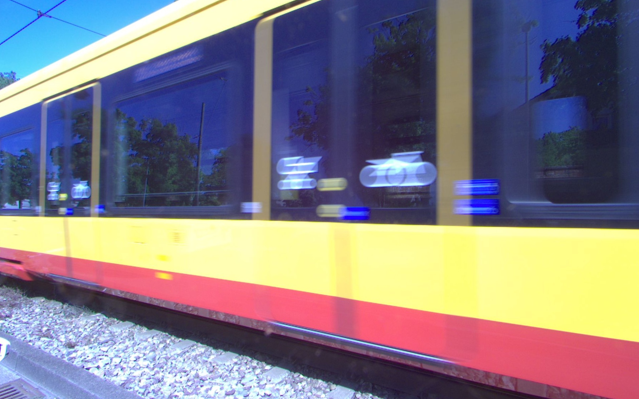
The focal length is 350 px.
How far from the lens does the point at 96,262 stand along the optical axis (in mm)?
4236

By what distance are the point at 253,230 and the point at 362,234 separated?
0.95 m

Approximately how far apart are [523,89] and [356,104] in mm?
1013

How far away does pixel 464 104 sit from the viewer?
2.02 metres

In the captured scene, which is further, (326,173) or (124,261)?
(124,261)

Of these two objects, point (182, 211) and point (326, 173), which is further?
point (182, 211)

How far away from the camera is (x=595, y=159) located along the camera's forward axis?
1.79m

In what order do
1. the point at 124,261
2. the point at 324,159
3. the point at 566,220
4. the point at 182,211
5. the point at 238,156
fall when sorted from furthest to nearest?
the point at 124,261 > the point at 182,211 > the point at 238,156 > the point at 324,159 > the point at 566,220

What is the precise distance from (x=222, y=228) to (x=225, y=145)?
69 cm

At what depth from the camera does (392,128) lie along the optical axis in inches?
159

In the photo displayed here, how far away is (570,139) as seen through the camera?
73.9 inches

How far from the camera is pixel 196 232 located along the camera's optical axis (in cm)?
317

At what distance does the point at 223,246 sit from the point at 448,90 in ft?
6.89

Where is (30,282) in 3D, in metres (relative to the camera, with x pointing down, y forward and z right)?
(1.52, 6.65, -5.48)

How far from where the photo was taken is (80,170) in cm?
491

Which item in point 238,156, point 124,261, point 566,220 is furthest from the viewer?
point 124,261

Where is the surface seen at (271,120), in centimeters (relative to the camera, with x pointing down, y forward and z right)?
(-121, 559, -77)

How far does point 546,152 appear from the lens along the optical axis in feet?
6.38

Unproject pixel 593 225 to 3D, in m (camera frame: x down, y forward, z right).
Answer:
(0.13, 1.81, 1.42)

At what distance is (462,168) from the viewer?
1953 mm

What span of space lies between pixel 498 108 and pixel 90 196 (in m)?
5.42

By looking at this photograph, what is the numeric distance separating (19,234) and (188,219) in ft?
13.6
